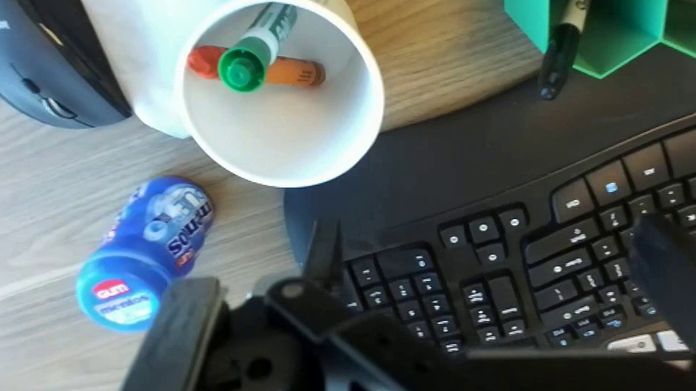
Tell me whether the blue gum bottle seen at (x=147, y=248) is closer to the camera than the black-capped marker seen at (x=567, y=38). Nope.
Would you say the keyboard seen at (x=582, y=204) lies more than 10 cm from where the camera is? Yep.
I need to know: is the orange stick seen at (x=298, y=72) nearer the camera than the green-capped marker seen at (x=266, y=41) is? Nope.
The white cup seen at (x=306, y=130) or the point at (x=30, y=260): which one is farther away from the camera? The point at (x=30, y=260).
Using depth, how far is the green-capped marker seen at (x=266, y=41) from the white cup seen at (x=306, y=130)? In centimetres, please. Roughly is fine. Approximately 7 cm.
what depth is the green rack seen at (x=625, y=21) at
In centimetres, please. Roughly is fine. Approximately 26 cm.
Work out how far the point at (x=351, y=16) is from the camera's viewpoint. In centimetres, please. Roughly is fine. Approximately 30 cm.
